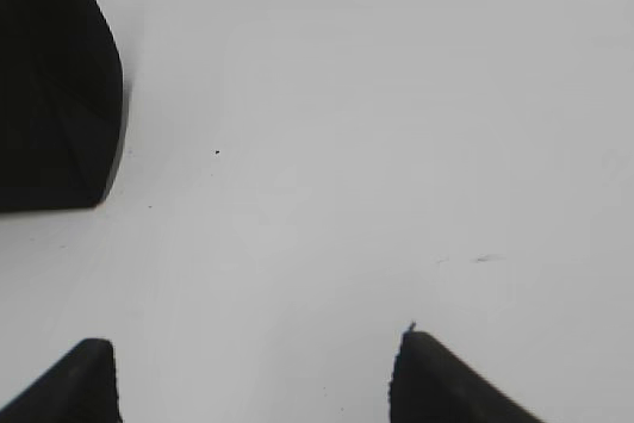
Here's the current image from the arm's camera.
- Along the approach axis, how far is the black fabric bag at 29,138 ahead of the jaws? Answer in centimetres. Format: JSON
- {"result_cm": 28.2}
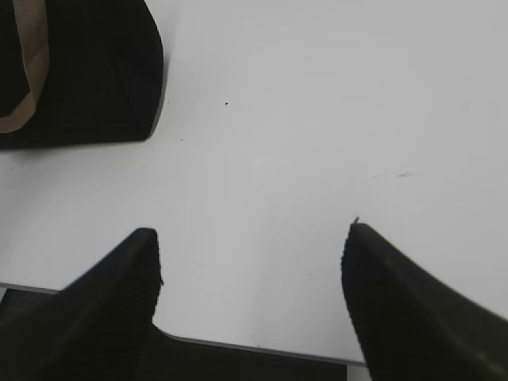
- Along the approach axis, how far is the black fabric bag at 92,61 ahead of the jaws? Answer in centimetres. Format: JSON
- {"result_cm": 25.6}
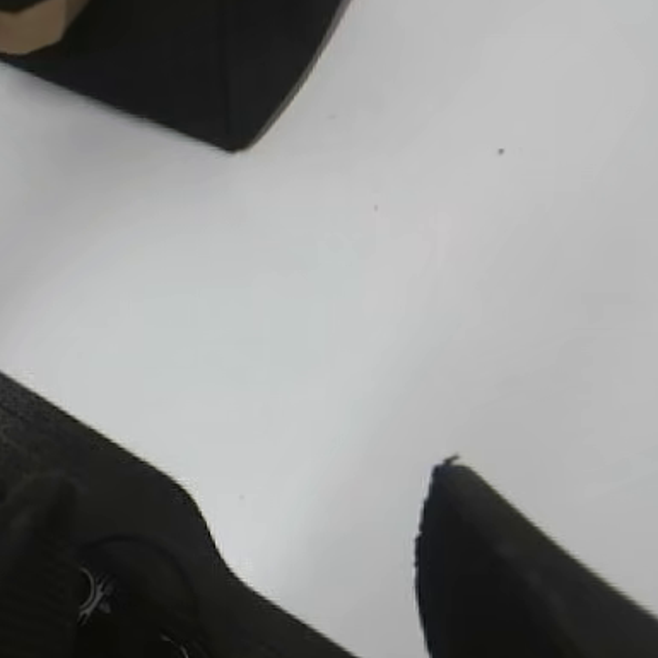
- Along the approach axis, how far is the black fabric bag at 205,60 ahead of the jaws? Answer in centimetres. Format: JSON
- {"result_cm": 30.2}
